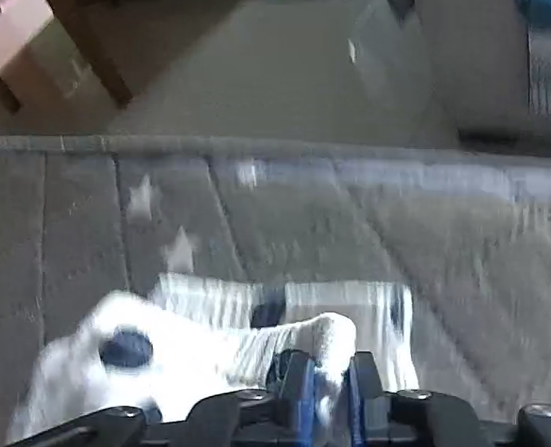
Input: Which has the larger distance to the camera, the point at (98, 25) or the point at (313, 90)?
Output: The more distant is the point at (98, 25).
Input: Which sits in front relative to the camera, the point at (326, 147) or the point at (256, 82)?
Output: The point at (326, 147), I think.
Input: Depth order question: does the point at (4, 235) come after the point at (380, 56) going away from the camera? True or false?
Output: False.
Input: Work out how far the point at (64, 97) is from the camera's viewpoint. Give it in meters.
Output: About 2.13 m.
Input: What's the distance between the point at (98, 25) and the point at (313, 90), in meters?
Output: roughly 1.49 m
